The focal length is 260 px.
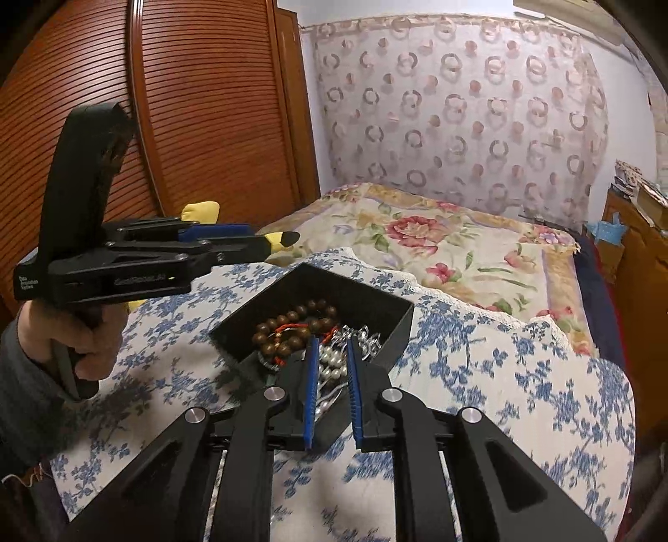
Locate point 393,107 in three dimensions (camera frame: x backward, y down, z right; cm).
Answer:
(-157.5, -130.6, 45.7)

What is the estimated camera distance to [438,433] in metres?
0.062

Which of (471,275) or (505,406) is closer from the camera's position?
(505,406)

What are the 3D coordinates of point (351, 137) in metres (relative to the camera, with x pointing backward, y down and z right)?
(-1.899, -1.194, 0.155)

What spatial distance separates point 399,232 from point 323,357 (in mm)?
883

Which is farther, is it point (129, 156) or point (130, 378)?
point (129, 156)

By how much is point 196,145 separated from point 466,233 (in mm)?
1119

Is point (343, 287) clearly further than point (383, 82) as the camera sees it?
No

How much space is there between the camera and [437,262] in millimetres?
814

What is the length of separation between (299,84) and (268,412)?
2195 mm

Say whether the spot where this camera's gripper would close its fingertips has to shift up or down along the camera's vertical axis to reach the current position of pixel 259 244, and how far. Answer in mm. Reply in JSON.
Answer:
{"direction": "up", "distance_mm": 61}

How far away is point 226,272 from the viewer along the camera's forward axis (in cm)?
38.6

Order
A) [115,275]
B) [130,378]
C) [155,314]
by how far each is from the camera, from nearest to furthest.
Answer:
[115,275] → [130,378] → [155,314]

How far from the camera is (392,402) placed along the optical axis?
74 millimetres

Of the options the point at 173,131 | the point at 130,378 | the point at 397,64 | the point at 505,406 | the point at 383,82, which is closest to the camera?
the point at 505,406

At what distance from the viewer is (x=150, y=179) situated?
0.674 meters

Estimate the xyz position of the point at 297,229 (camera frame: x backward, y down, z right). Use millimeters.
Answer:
(-1007, -209, -140)

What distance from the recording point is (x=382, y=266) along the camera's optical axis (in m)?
0.822

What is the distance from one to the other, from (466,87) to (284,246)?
1685 mm

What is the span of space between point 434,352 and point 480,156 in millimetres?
1831

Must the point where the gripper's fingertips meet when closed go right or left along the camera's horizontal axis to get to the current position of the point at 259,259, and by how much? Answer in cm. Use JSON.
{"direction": "left", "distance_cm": 5.1}

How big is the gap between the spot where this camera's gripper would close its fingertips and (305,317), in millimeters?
152

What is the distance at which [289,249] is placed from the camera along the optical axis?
0.851 m

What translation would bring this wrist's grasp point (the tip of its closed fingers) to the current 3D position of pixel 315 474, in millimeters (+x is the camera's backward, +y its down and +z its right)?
(-20, 105, -14)

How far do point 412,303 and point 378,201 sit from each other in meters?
1.132

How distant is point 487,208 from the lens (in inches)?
64.72

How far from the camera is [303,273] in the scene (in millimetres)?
271
